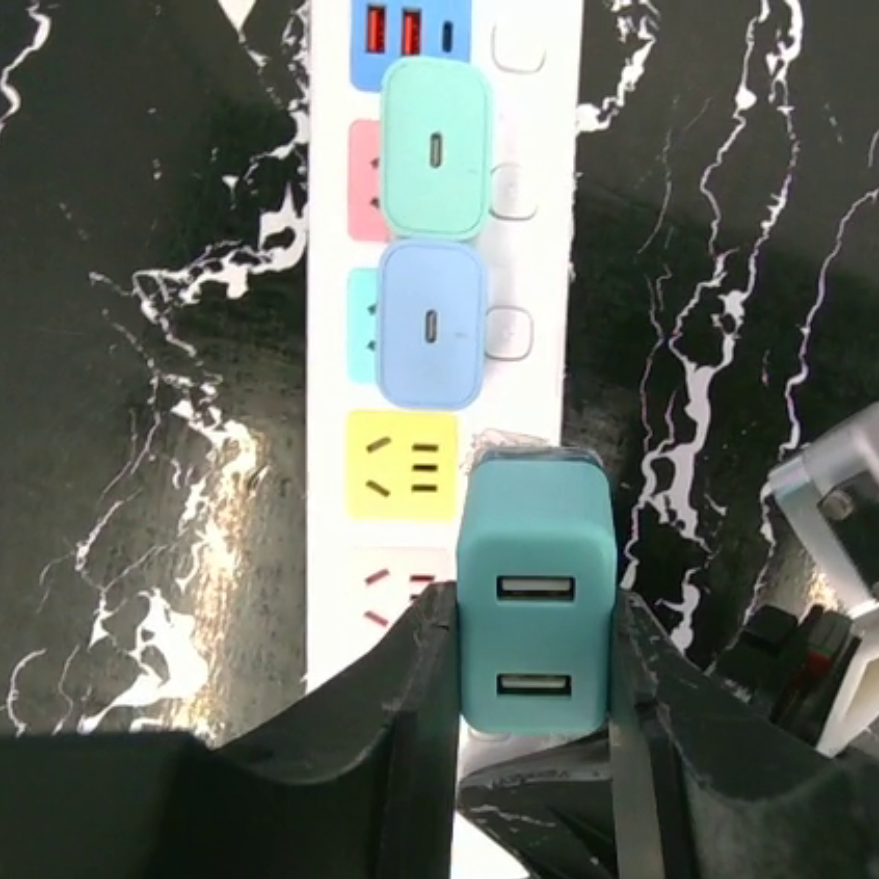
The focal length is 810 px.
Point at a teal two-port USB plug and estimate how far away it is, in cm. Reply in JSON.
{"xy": [541, 593], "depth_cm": 12.9}
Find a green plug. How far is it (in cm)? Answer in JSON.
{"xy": [437, 146], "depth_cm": 19.7}
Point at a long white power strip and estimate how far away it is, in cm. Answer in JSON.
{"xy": [530, 231], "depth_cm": 24.5}
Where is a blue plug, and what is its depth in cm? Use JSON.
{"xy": [433, 321], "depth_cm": 20.4}
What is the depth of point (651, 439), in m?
0.292
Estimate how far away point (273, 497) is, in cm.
27.5
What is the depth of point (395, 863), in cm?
7.1
